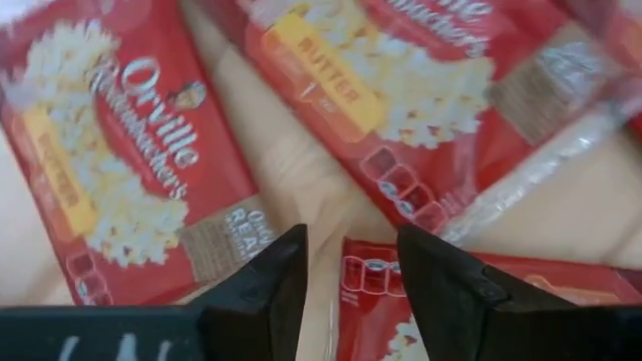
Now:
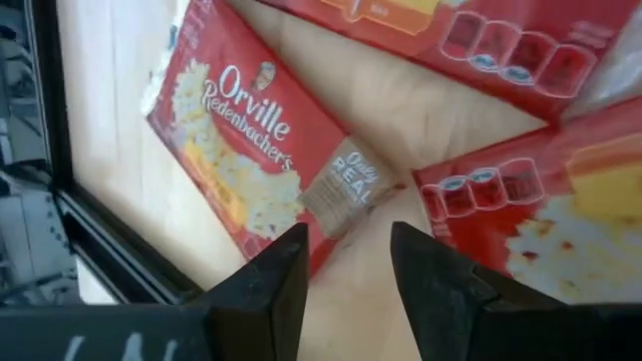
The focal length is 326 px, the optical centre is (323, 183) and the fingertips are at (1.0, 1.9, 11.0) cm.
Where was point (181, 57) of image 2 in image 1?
[75, 7]
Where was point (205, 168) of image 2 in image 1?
[50, 150]
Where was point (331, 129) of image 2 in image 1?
[242, 181]
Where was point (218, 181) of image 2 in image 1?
[65, 172]
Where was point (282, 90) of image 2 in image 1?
[204, 119]
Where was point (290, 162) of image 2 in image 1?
[182, 192]
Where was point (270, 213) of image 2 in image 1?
[131, 234]
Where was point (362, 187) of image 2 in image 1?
[253, 245]
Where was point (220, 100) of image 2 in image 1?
[115, 87]
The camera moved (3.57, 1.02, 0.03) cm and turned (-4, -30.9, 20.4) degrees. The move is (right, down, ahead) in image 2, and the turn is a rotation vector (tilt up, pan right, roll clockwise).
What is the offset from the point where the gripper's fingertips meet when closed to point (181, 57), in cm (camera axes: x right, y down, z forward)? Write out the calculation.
Same point in image 1: (75, 7)
Lens distortion: small
With the camera's turn undone = (75, 7) rotated by (4, 30.9, -20.4) degrees = (244, 73)
Shift in x = 244 - 181 = 63 px
Pixels from centre = 244 - 323 = -79 px
Depth = (focal length · move right - pixels from centre · move ahead) / shift = (326 · 3.57 - (-79) · 0.03) / 63 = (1163.82 - (-2.37)) / 63 = 1166.19 / 63 = 18.5 cm
Right of the camera = (x - centre x) · depth / focal length = (181 - 323) · 18.5 / 326 = -8.1 cm
Down from the camera = (y - centre y) · depth / focal length = (57 - 183) · 18.5 / 326 = -7.2 cm
Offset = (right, down, depth) - fingertips = (-8.1, -7.2, 18.5) - (1.0, 1.9, 11.0) = (-9.1, -9.1, 7.5) cm
Would the fingertips close on that exact spot? no
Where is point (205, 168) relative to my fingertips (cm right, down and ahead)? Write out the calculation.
Same point in image 1: (50, 150)
Lens distortion: small
With the camera's turn undone = (50, 150) rotated by (4, 30.9, -20.4) degrees = (269, 186)
Shift in x = 269 - 205 = 64 px
Pixels from centre = 269 - 323 = -54 px
Depth = (focal length · move right - pixels from centre · move ahead) / shift = (326 · 3.57 - (-54) · 0.03) / 64 = (1163.82 - (-1.62)) / 64 = 1165.44 / 64 = 18.2 cm
Right of the camera = (x - centre x) · depth / focal length = (205 - 323) · 18.2 / 326 = -6.6 cm
Down from the camera = (y - centre y) · depth / focal length = (168 - 183) · 18.2 / 326 = -0.8 cm
Offset = (right, down, depth) - fingertips = (-6.6, -0.8, 18.2) - (1.0, 1.9, 11.0) = (-7.6, -2.7, 7.2) cm
Would the fingertips close on that exact spot? no
